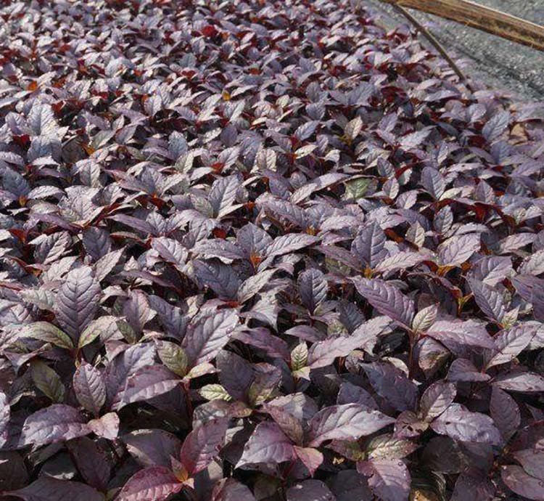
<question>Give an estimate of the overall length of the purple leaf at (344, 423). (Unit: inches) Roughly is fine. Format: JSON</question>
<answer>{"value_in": 3}</answer>
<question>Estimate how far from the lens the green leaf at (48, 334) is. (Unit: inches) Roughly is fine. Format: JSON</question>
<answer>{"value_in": 37}</answer>
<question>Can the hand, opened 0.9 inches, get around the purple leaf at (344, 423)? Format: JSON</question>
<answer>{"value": false}</answer>
